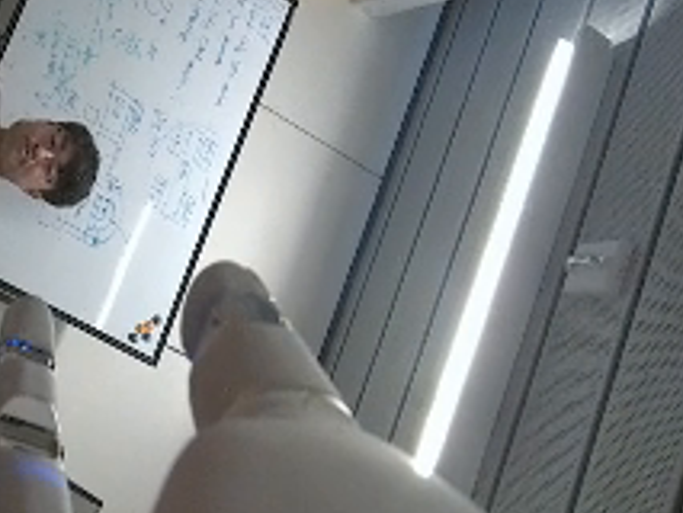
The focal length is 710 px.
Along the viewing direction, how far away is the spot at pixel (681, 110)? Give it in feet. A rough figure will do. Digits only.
7
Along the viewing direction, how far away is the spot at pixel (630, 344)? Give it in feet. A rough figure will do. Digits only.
6
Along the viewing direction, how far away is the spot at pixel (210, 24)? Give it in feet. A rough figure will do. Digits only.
7
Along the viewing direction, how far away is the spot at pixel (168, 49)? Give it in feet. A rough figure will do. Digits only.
7
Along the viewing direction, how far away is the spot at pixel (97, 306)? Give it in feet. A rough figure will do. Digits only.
6
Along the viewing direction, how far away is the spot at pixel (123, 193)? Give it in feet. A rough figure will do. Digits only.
7
